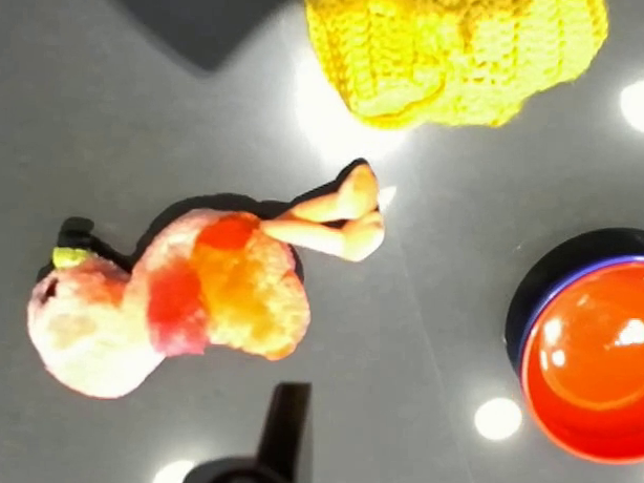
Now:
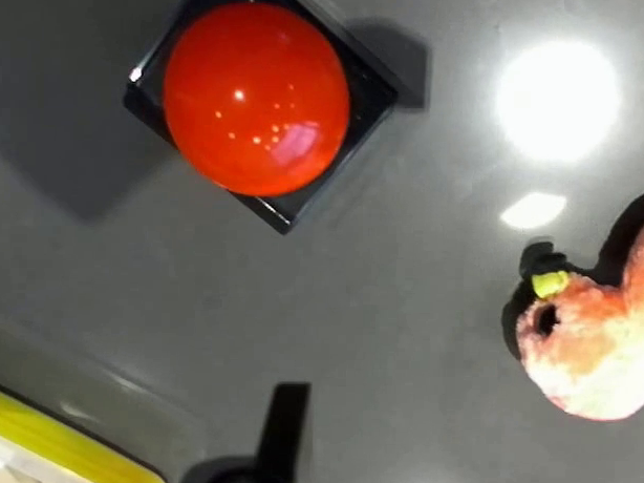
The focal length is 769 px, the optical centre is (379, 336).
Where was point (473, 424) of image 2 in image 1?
out of view
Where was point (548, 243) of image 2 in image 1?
[88, 220]
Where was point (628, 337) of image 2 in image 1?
[112, 324]
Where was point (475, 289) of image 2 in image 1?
[11, 244]
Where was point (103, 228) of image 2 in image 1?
out of view
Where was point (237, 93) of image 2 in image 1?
out of view
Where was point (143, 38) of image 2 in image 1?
out of view
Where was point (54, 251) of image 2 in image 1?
out of view
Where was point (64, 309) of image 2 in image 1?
out of view
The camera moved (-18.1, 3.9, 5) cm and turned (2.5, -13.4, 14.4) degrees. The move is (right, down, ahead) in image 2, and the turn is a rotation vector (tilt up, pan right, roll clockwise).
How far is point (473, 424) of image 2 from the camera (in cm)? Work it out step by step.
Same point in image 1: out of view, so can't triangulate
Depth by eye ≈ 52.5 cm
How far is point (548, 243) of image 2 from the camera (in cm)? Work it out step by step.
Same point in image 1: (88, 220)
Lens distortion: small
Corrected for the turn = (88, 220) rotated by (-2.5, 13.4, -14.4) degrees = (265, 309)
Shift in x = 265 - 548 = -283 px
Pixels from centre = 265 - 379 = -114 px
Depth = (focal length × move right - pixels from centre × move ahead) / shift = (769 × (-18.1) - (-114) × 5) / (-283) = (-13918.9 - (-570)) / (-283) = -13348.9 / (-283) = 47.2 cm
